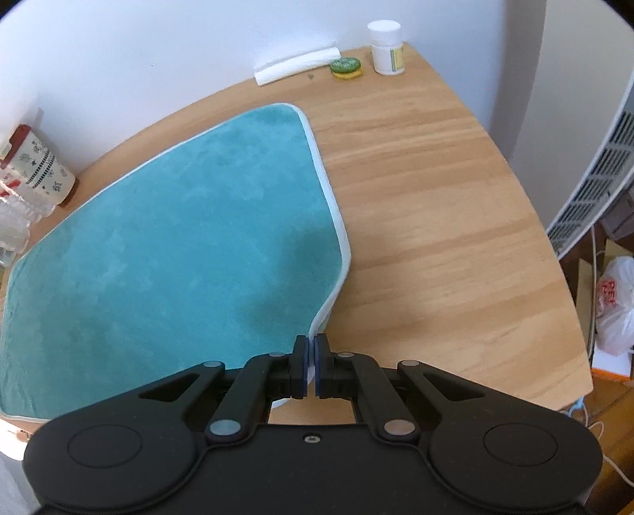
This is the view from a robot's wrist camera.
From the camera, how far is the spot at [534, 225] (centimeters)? Close to 19.3 centimeters.
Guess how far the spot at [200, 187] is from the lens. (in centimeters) It's roughly 29.0 centimeters from the lens.
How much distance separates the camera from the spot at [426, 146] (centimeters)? Roughly 24.5 centimeters from the viewpoint.
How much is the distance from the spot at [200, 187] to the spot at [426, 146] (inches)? roughly 9.1 inches
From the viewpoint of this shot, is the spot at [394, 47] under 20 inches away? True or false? true
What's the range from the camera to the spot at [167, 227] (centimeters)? Depth: 28.0 centimeters.
